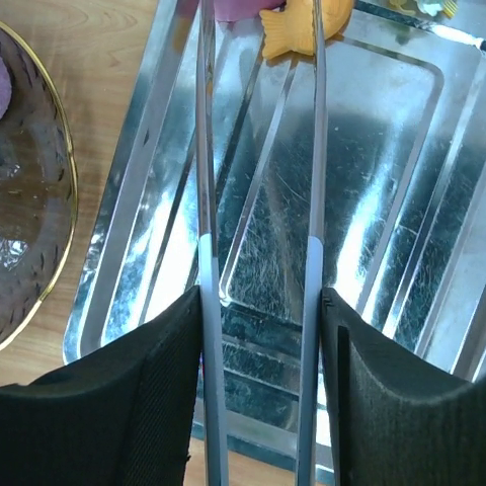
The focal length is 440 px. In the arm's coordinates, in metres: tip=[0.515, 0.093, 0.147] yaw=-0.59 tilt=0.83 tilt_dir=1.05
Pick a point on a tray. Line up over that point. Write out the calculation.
Tray: pixel (466, 95)
Going straight down, the gripper lands at: (288, 265)
Error right in the picture ≈ 0.105 m
Error up in the picture ≈ 0.102 m
Picture right, in the arm's axes = (cos(yaw), sin(yaw)) = (cos(-0.59), sin(-0.59)) = (0.831, -0.556)
Picture up, in the arm's axes = (-sin(yaw), cos(yaw)) = (0.556, 0.831)
Move = error right · picture right + error up · picture up = 0.105 · (0.831, -0.556) + 0.102 · (0.556, 0.831) = (0.144, 0.026) m
Target = tip + move = (0.515, 0.093) + (0.144, 0.026) = (0.659, 0.119) m
Distance to move = √(0.144² + 0.026²) = 0.146 m
Lined up already (within 0.02 m)? 0.146 ≥ 0.02, so no
